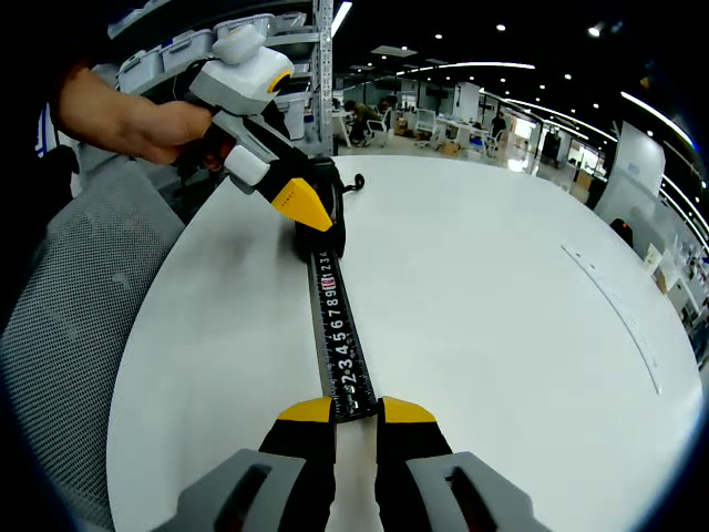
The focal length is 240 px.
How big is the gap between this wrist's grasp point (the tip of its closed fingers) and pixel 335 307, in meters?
0.060

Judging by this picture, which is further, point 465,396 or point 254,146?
point 254,146

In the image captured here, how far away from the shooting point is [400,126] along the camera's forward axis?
12.820ft

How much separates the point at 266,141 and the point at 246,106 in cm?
5.3

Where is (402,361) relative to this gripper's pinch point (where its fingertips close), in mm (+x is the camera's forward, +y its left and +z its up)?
(19, -25, 11)

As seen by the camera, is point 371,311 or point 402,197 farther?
point 402,197

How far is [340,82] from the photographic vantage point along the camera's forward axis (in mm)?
3819

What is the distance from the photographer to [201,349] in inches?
5.55

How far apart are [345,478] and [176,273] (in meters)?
0.249

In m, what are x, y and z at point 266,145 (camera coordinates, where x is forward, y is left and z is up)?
(0.192, 0.090, 0.137)

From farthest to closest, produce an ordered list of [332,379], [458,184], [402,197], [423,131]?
1. [423,131]
2. [458,184]
3. [402,197]
4. [332,379]

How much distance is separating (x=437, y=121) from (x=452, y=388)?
4516 millimetres

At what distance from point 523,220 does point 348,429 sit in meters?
0.403

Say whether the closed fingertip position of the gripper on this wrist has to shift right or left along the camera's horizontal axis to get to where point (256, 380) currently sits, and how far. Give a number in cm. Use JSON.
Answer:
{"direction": "left", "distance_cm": 6.8}

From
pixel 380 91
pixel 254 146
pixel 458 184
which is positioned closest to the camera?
pixel 254 146

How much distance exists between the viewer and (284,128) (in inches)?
32.93

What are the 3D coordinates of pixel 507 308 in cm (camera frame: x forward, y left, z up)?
(17.8, -13.4, -2.3)

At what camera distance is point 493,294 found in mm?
191

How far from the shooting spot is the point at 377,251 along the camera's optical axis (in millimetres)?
230

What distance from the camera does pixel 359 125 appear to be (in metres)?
3.039

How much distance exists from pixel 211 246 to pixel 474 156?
4.389 m

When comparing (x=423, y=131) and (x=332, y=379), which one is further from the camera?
(x=423, y=131)

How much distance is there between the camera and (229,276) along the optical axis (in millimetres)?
200

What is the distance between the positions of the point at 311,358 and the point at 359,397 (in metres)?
0.047

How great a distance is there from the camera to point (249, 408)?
11.6 centimetres

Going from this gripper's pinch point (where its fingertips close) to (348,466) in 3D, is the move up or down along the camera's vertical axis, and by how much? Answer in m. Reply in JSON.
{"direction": "down", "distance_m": 0.035}

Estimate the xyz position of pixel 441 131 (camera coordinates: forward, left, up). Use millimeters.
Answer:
(3361, -1501, 2712)
